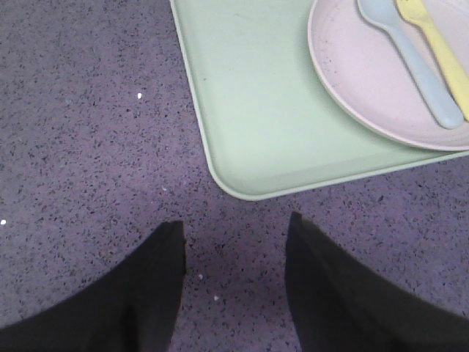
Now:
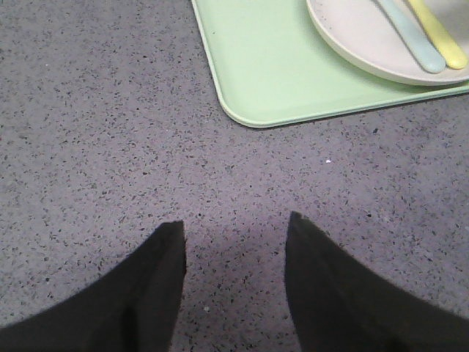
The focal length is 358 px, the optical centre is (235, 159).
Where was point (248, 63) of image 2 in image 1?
[242, 116]
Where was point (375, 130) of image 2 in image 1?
[381, 198]
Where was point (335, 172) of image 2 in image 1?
hidden
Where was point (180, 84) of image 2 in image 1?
[167, 144]
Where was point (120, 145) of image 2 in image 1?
[100, 223]
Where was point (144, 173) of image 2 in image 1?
hidden
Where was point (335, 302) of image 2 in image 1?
on the gripper
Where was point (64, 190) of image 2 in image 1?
[40, 279]
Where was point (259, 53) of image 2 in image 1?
[254, 103]
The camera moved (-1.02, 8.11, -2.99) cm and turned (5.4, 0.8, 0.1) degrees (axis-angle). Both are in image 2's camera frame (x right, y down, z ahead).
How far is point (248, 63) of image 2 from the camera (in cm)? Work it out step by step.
Match in image 1: (242, 116)
Lens distortion: small
With the camera's turn undone = (242, 116) rotated by (-5.4, -0.8, -0.1) degrees = (237, 150)
Shift in y = 150 - 63 = 87 px
Pixels from centre = 150 - 159 = -9 px
Depth = (focal length * move down - pixels from centre * move ahead) / shift = (358 * 8.11 - (-9) * (-2.99)) / 87 = (2903.38 - 26.91) / 87 = 2876.47 / 87 = 33.1 cm
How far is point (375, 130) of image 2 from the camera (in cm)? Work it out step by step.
Match in image 1: (381, 198)
Lens distortion: small
With the camera's turn undone = (381, 198) rotated by (-5.4, -0.8, -0.1) degrees = (377, 232)
Shift in y = 232 - 130 = 102 px
Pixels from centre = 232 - 159 = 73 px
Depth = (focal length * move down - pixels from centre * move ahead) / shift = (358 * 8.11 - 73 * (-2.99)) / 102 = (2903.38 - (-218.27)) / 102 = 3121.65 / 102 = 30.6 cm
